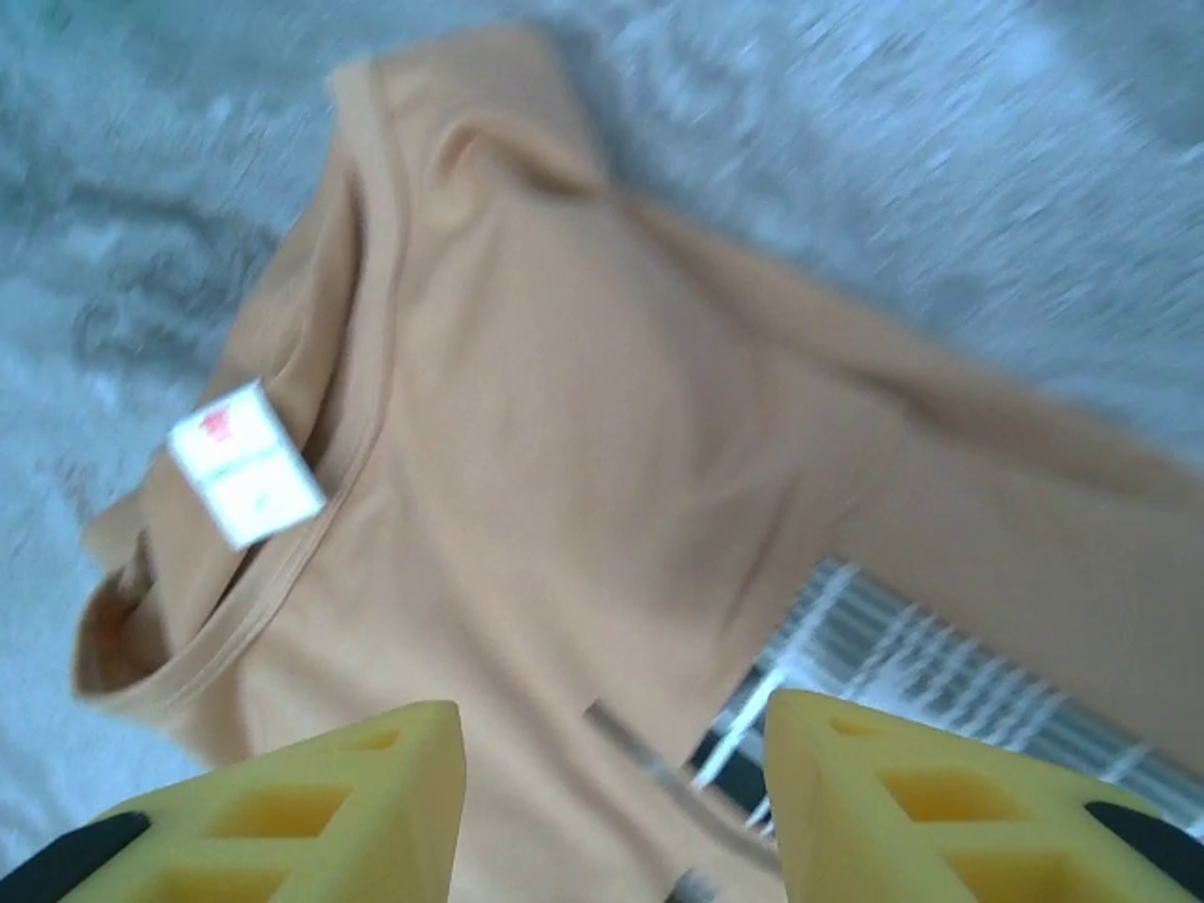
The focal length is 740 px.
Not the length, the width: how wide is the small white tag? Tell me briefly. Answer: My estimate is 0.027 m.
